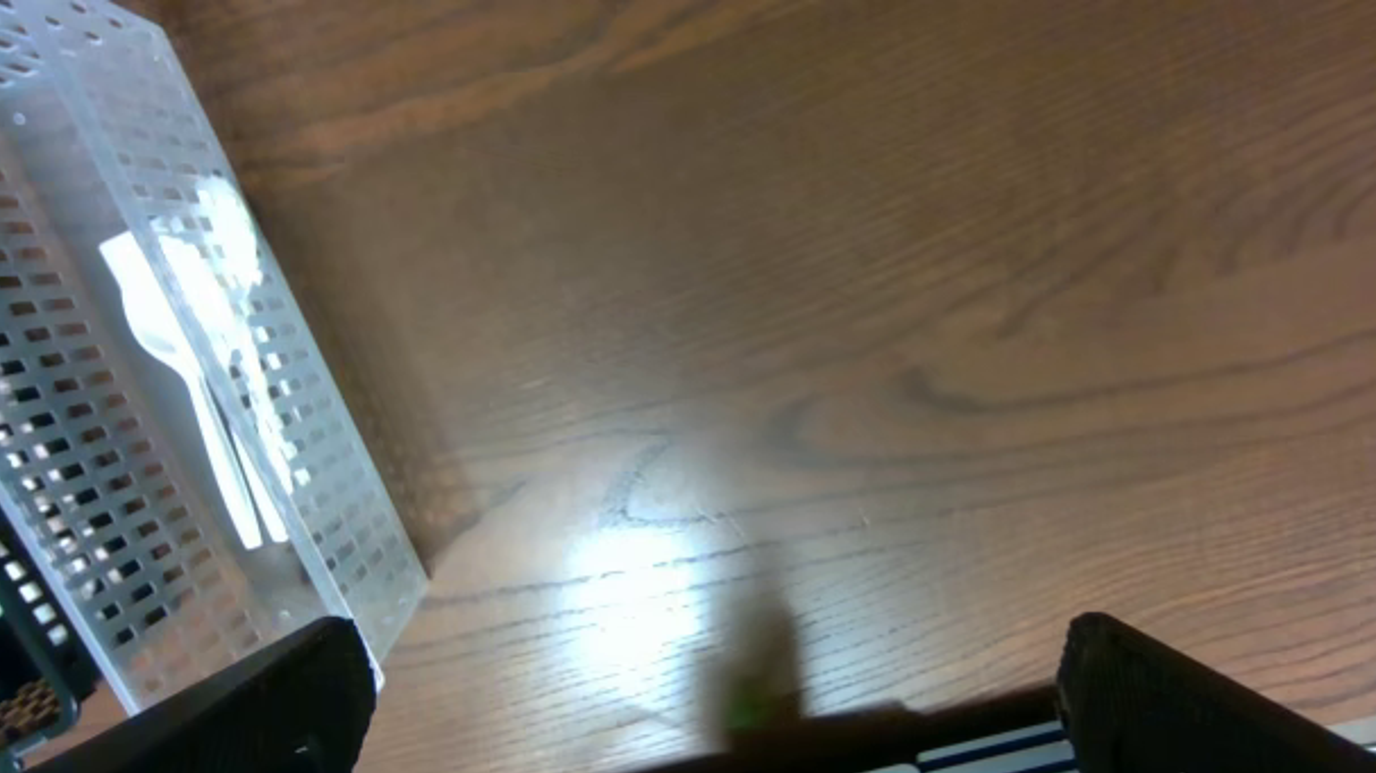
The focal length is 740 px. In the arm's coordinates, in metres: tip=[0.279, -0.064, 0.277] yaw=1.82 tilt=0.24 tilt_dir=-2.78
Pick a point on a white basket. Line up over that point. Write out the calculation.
White basket: pixel (100, 146)
Going straight down, the gripper lands at: (720, 365)
Error right in the image ≈ -0.239 m
Error up in the image ≈ 0.097 m
Image right, in the arm's axes = (cos(yaw), sin(yaw)) = (cos(1.82), sin(1.82)) = (-0.247, 0.969)
Image up, in the arm's axes = (-sin(yaw), cos(yaw)) = (-0.969, -0.247)
Move = error right × image right + error up × image up = -0.239 × (-0.247, 0.969) + 0.097 × (-0.969, -0.247) = (-0.035, -0.256) m
Goal = tip + move = (0.279, -0.064) + (-0.035, -0.256) = (0.244, -0.320) m
Distance to move = √((-0.035)² + (-0.256)²) = 0.258 m
Lined up before moving (within 0.02 m)? 0.258 ≥ 0.02, so no
